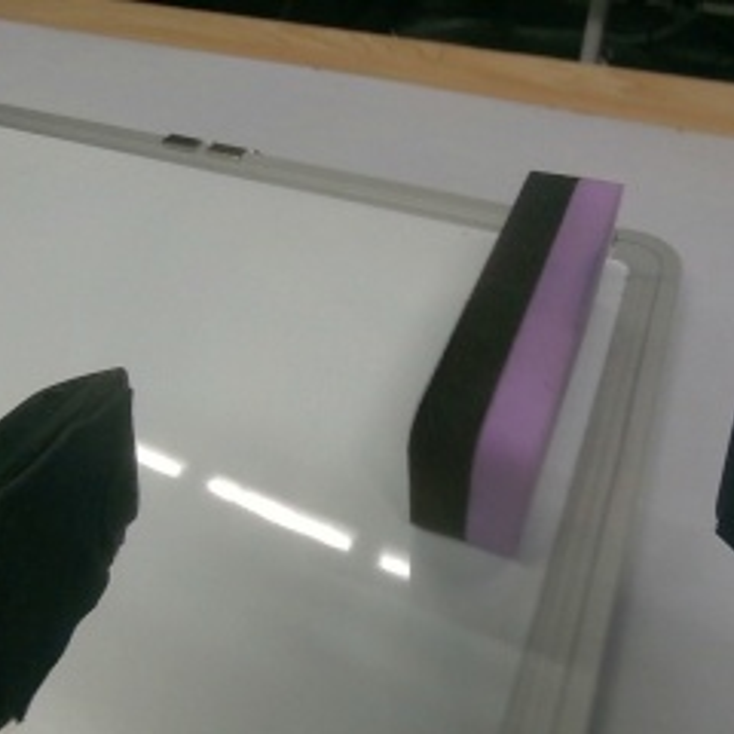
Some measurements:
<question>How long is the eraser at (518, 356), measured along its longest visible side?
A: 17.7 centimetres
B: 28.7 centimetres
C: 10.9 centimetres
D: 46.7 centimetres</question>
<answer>C</answer>
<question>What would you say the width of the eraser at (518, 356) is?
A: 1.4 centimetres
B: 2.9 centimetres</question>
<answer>B</answer>
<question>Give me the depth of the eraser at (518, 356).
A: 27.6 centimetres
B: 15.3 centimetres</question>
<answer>B</answer>
